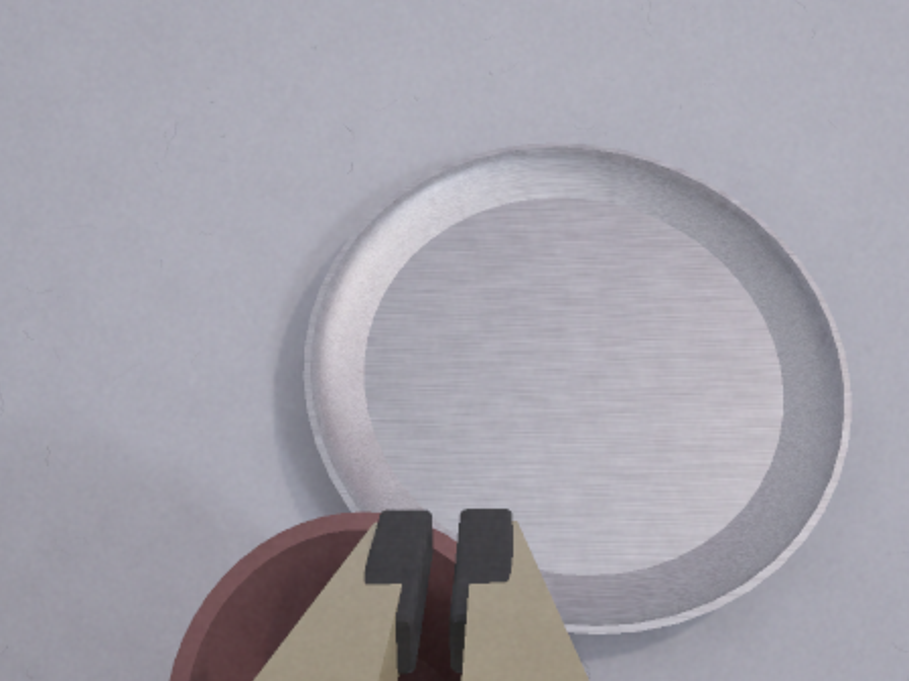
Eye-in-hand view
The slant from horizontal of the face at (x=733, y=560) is 26 degrees.
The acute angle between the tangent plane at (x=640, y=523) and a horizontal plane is 0 degrees.
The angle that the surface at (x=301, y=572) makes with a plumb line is 4 degrees.
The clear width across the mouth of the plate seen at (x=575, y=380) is 0.14 meters.
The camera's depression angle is 61 degrees.
